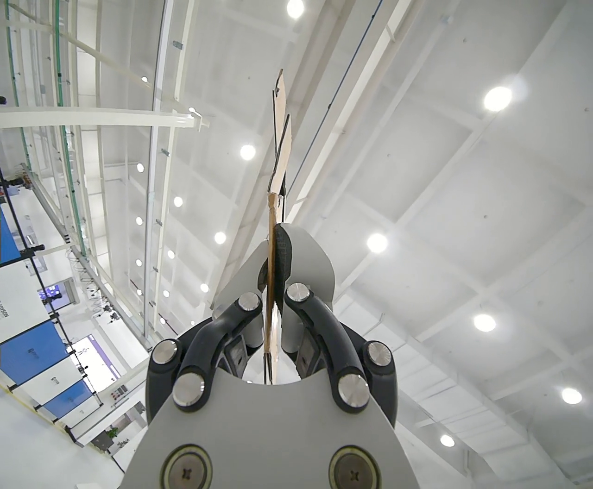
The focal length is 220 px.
Depth to point <242, 10>, please. Reply in plain English.
Answer:
Approximately 2.69 m.
For this photo, is point <450, 339> or point <398, 95> closer to the camera? Reply in plain English.
Answer:
Looks like point <398, 95>.
How far is point <93, 354> from where the picture was taken? Reply in plain English.
Answer:
The camera is 5.40 m from point <93, 354>.
